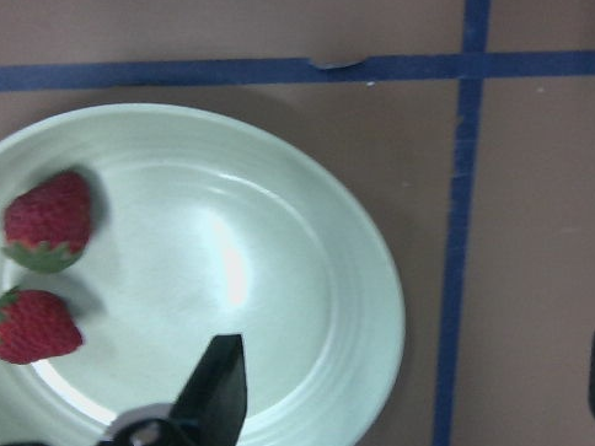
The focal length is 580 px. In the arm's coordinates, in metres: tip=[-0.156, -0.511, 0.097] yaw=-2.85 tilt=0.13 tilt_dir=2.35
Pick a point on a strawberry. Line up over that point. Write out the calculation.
Strawberry: at (27, 326)
Where the gripper would land: (392, 223)
Gap right in the picture ≈ -0.158 m
Gap up in the picture ≈ -0.036 m
Picture right, in the arm's axes = (cos(yaw), sin(yaw)) = (cos(-2.85), sin(-2.85)) = (-0.958, -0.287)
Picture up, in the arm's axes = (-sin(yaw), cos(yaw)) = (0.287, -0.958)
Move = gap right * picture right + gap up * picture up = -0.158 * (-0.958, -0.287) + (-0.036) * (0.287, -0.958) = (0.141, 0.080) m
New position = tip + move = (-0.156, -0.511) + (0.141, 0.080) = (-0.015, -0.431) m
Distance to move = sqrt(0.141^2 + 0.080^2) = 0.162 m
Lined up before the move (within 0.02 m)? 0.162 >= 0.02, so no
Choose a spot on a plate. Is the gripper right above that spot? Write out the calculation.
Plate: at (226, 234)
Where the gripper would land: (392, 223)
Gap right in the picture ≈ -0.071 m
Gap up in the picture ≈ 0.001 m
Picture right, in the arm's axes = (cos(yaw), sin(yaw)) = (cos(-2.85), sin(-2.85)) = (-0.958, -0.287)
Picture up, in the arm's axes = (-sin(yaw), cos(yaw)) = (0.287, -0.958)
Move = gap right * picture right + gap up * picture up = -0.071 * (-0.958, -0.287) + 0.001 * (0.287, -0.958) = (0.068, 0.019) m
New position = tip + move = (-0.156, -0.511) + (0.068, 0.019) = (-0.088, -0.492) m
Distance to move = sqrt(0.068^2 + 0.019^2) = 0.071 m
Lined up (within 0.02 m)? 0.071 >= 0.02, so no
